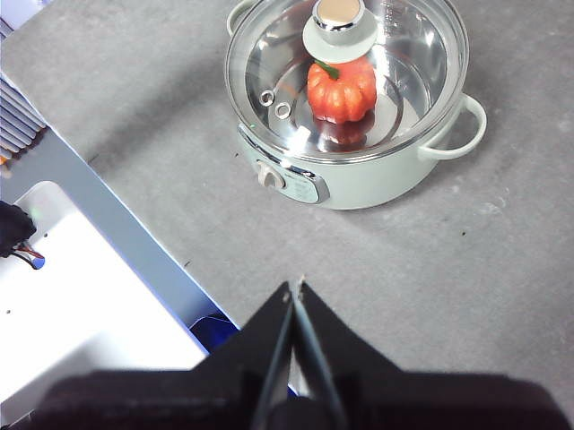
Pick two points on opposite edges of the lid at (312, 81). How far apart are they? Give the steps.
Actual span ≈ 23.4 cm
Opposite edges: (226, 81), (463, 81)
Span in pixels = 463 - 226 = 237 px
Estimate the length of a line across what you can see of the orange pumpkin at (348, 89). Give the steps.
Actual span ≈ 7.3 cm
Opposite edges: (307, 94), (375, 87)
Span in pixels = √((375 - 307)² + (94 - 87)²) = 68 px
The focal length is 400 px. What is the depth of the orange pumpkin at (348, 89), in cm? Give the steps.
Depth = focal length × actual span / span in pixels = 400 × 7.3 / 68 = 42.9 cm
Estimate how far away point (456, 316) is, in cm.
43.1
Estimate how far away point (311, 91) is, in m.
0.444
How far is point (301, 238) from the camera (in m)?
0.489
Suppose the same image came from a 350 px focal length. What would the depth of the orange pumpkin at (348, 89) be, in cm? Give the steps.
Depth = focal length × actual span / span in pixels = 350 × 7.3 / 68 = 37.6 cm
